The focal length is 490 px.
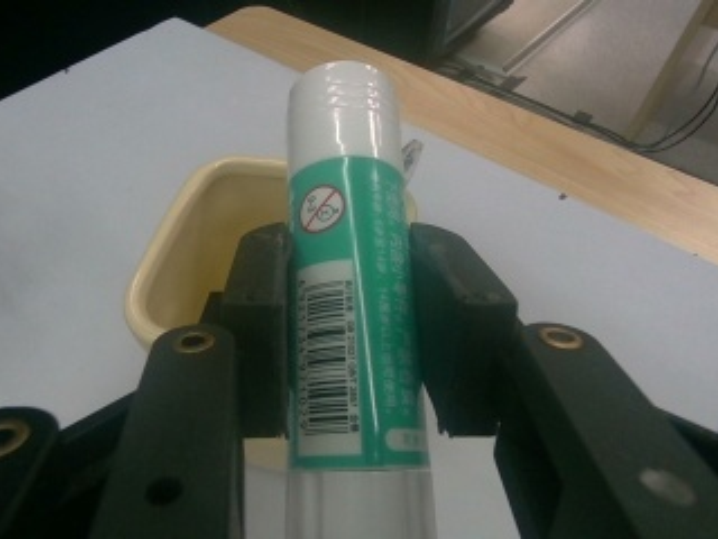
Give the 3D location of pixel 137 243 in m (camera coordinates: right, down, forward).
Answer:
(-0.137, -0.016, 0.290)

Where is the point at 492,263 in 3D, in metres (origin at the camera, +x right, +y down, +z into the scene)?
(0.077, -0.003, 0.292)

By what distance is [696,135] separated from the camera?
145.4 cm

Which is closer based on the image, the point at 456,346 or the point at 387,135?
the point at 456,346

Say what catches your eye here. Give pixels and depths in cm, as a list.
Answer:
- cream plastic cup (178, 263): 16.2 cm

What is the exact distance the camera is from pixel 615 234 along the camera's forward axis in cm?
31.1

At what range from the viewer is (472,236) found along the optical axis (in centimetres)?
30.5

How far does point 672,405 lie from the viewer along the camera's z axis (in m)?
0.245

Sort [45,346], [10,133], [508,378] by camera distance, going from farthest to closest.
[10,133] > [45,346] > [508,378]

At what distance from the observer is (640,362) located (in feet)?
0.849

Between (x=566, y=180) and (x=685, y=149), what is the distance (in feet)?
4.299

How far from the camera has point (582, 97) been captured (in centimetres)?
167.6

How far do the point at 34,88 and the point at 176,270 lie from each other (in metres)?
0.348

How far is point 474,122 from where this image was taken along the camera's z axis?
411mm

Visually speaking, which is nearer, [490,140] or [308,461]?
[308,461]

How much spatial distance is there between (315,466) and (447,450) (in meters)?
0.160

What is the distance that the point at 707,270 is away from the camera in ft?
0.976
